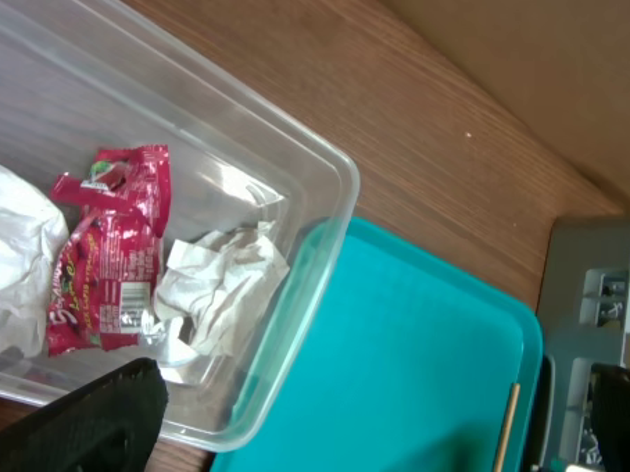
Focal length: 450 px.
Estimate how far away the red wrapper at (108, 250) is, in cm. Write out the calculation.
True size: about 12.4 cm
Edges: (106, 349), (112, 151)
Size in pixels = sqrt((112 - 106)^2 + (349 - 151)^2) = 198 px
Depth = focal length * true size / size in pixels = 450 * 12.4 / 198 = 28.2 cm
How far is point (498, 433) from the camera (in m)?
0.464
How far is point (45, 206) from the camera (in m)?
0.265
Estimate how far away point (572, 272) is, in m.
0.503
